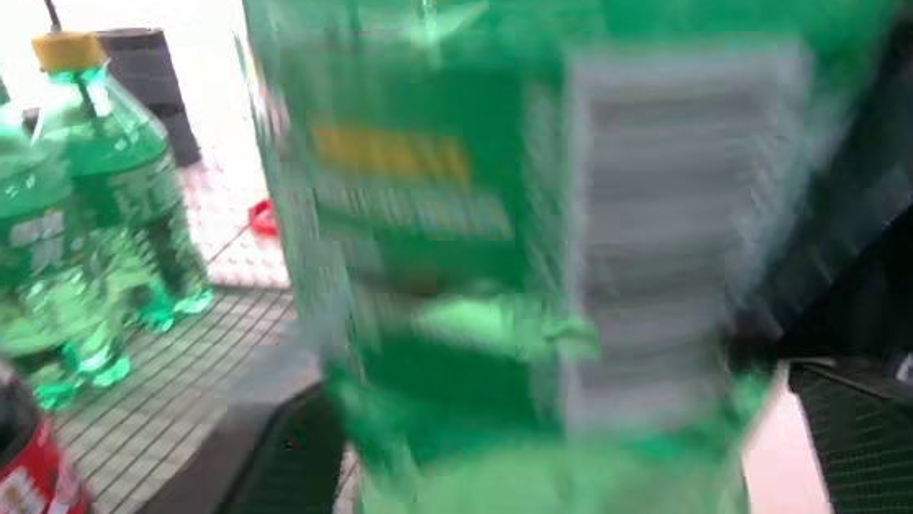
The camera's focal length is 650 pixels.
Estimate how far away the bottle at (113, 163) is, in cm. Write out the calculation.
Actual size ≈ 15.7 cm
Opposite edges: (50, 35), (188, 314)
Size in pixels = sqrt((188 - 50)^2 + (314 - 35)^2) = 311 px
Depth = focal length * actual size / size in pixels = 650 * 15.7 / 311 = 32.8 cm
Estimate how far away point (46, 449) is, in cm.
16.8
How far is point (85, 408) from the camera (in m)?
0.318
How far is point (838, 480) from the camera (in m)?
0.086
